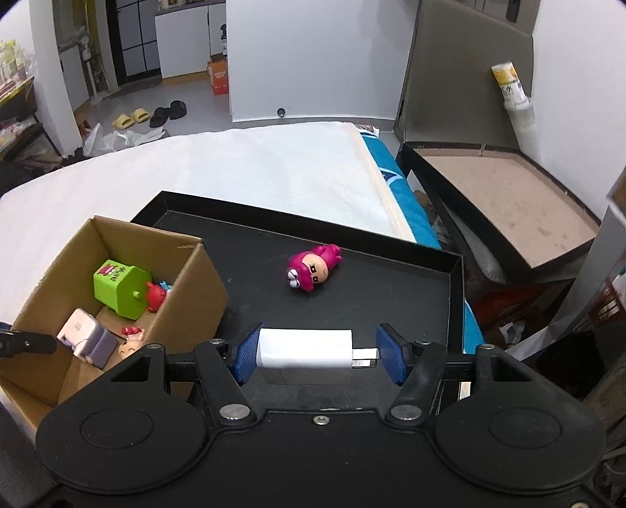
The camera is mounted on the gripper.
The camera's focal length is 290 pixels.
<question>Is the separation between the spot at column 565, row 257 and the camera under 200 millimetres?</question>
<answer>no</answer>
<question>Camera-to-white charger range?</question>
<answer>122 millimetres</answer>
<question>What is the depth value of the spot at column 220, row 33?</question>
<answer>1841 millimetres</answer>
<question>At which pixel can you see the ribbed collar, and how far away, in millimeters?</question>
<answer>I don't see the ribbed collar anywhere in the frame.</answer>
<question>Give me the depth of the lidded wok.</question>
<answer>This image doesn't seem to have a lidded wok in it.</answer>
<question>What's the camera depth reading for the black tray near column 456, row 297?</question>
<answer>293 millimetres</answer>
